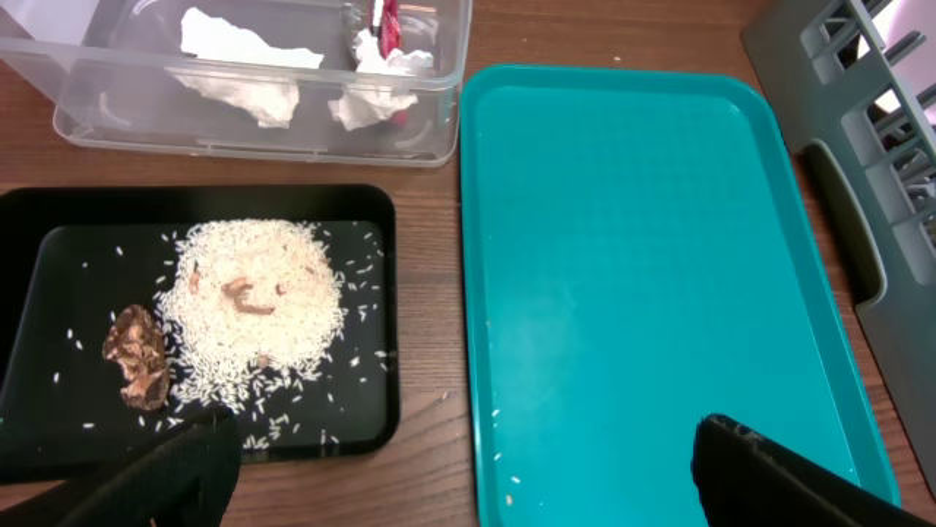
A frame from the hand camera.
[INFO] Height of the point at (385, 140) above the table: 2.7 cm
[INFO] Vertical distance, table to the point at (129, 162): 0.0 cm
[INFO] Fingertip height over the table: 24.9 cm
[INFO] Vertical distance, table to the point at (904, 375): 1.9 cm
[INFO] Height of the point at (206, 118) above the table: 3.8 cm
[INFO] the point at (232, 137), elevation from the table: 1.6 cm
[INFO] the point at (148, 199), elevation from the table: 3.4 cm
